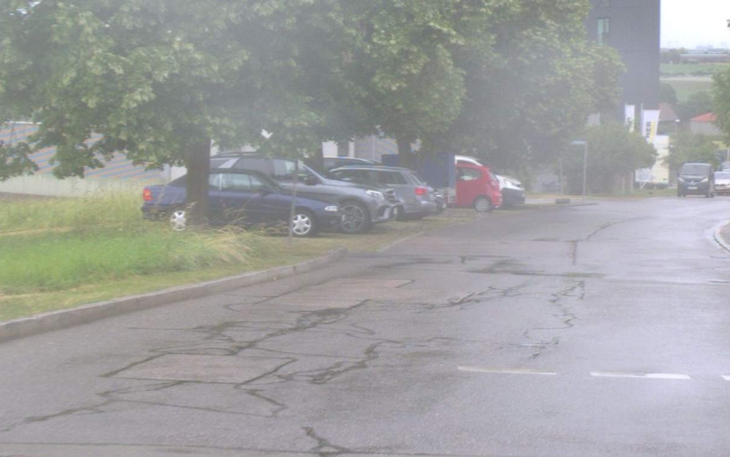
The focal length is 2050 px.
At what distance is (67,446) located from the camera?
11.0 meters

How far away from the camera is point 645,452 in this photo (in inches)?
446

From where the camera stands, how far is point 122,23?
95.0 ft

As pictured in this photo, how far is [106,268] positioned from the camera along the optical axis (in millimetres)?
22485

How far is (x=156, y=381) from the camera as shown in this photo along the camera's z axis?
45.7 ft

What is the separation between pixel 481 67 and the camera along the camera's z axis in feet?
171

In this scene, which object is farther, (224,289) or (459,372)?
(224,289)

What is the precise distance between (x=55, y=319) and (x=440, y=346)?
3202mm

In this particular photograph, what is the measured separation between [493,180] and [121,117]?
1403 inches

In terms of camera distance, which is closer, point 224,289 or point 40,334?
point 40,334

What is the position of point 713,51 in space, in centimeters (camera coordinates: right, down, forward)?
(657, -330, 3857)

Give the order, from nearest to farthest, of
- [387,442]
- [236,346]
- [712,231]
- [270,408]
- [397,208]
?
1. [387,442]
2. [270,408]
3. [236,346]
4. [712,231]
5. [397,208]

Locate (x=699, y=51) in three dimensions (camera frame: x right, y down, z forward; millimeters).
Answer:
(6359, -3340, 38952)

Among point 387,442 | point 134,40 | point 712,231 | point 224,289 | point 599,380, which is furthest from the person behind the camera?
point 712,231

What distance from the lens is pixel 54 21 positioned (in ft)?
97.6

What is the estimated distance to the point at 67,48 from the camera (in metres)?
30.1

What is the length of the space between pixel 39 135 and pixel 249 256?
4.91 meters

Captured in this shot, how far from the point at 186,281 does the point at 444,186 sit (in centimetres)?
3027

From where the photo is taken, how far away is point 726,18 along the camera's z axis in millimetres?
38595

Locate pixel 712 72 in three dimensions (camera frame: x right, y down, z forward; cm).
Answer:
(661, -295, 3888)

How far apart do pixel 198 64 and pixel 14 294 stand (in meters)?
9.35

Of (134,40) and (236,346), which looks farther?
(134,40)

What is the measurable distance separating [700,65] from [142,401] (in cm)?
2745
